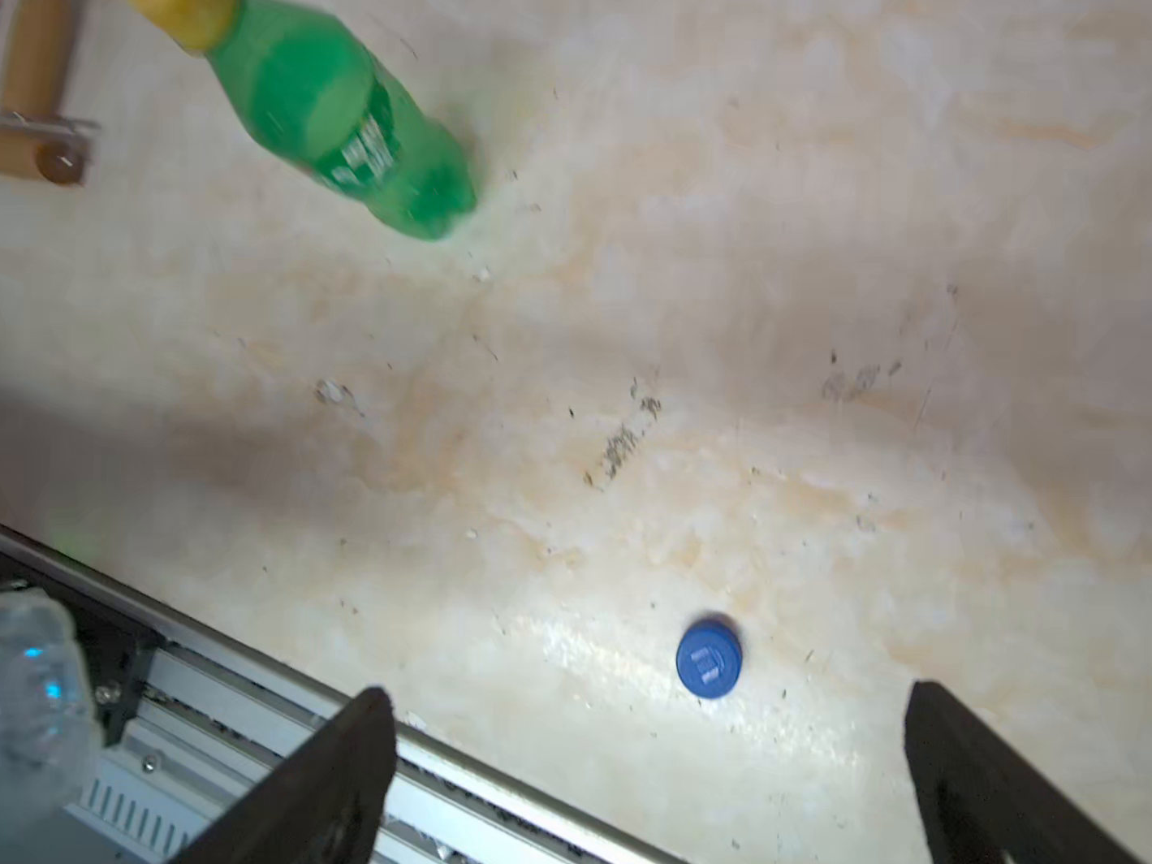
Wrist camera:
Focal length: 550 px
Give me the width of the blue cap, please. Give it in meters. A rough figure will do. Tell me briefly.

That'd be about 0.03 m.

From where this photo was taken, how far away is the bottle at x=325, y=109? Give it in meters. A rough figure will do. Tell me briefly.

Roughly 0.23 m from the viewpoint.

The bottle at x=325, y=109 is how far from the blue cap at x=709, y=660? Give it in meters. A rough figure will do. Tell me briefly.

Somewhere around 0.29 m.

